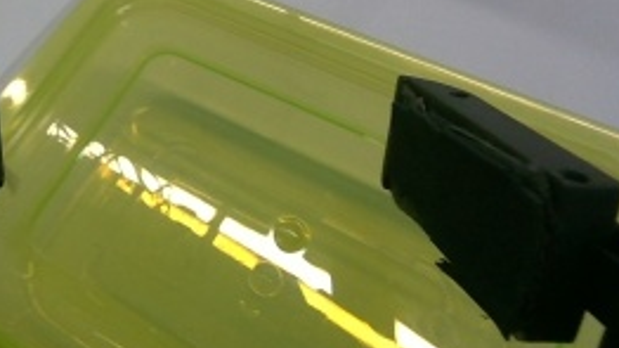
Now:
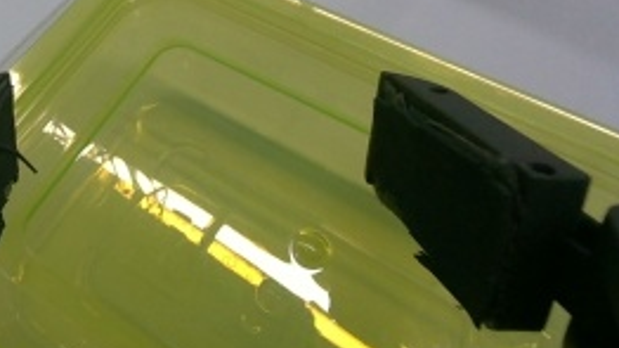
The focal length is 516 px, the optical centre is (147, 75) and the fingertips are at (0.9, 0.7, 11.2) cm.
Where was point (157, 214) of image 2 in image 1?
[164, 210]
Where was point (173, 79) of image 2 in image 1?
[165, 83]
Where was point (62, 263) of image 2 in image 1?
[69, 259]
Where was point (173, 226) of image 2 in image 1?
[179, 220]
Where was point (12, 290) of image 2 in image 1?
[22, 286]
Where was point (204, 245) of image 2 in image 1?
[209, 237]
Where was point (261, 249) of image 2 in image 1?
[257, 237]
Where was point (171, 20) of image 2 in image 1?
[158, 28]
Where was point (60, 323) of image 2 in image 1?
[70, 314]
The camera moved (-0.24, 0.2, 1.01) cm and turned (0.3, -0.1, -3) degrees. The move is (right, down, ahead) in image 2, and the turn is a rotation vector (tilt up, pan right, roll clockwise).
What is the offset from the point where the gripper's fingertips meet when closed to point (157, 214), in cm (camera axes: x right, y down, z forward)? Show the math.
Same point in image 1: (164, 210)
Lens distortion: small
Without the rotation = (164, 210) rotated by (-0.3, 0.1, 3) degrees = (158, 214)
Shift in x = 158 - 157 = 1 px, too small to triangulate
Depth ≈ 15.6 cm
Right of the camera = (x - centre x) · depth / focal length = (157 - 147) · 15.6 / 516 = 0.3 cm
Down from the camera = (y - centre y) · depth / focal length = (214 - 75) · 15.6 / 516 = 4.2 cm
Offset = (right, down, depth) - fingertips = (0.3, 4.2, 15.6) - (0.9, 0.7, 11.2) = (-0.6, 3.5, 4.4) cm
Would the fingertips close on that exact spot? no
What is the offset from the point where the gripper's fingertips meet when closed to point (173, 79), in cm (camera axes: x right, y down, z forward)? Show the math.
Same point in image 1: (165, 83)
Lens distortion: small
Without the rotation = (165, 83) rotated by (-0.3, 0.1, 3) degrees = (165, 87)
Shift in x = 165 - 173 = -8 px, too small to triangulate
Depth ≈ 18.3 cm
Right of the camera = (x - centre x) · depth / focal length = (173 - 147) · 18.3 / 516 = 0.9 cm
Down from the camera = (y - centre y) · depth / focal length = (79 - 75) · 18.3 / 516 = 0.1 cm
Offset = (right, down, depth) - fingertips = (0.9, 0.1, 18.3) - (0.9, 0.7, 11.2) = (0.0, -0.6, 7.1) cm
Would the fingertips close on that exact spot? no
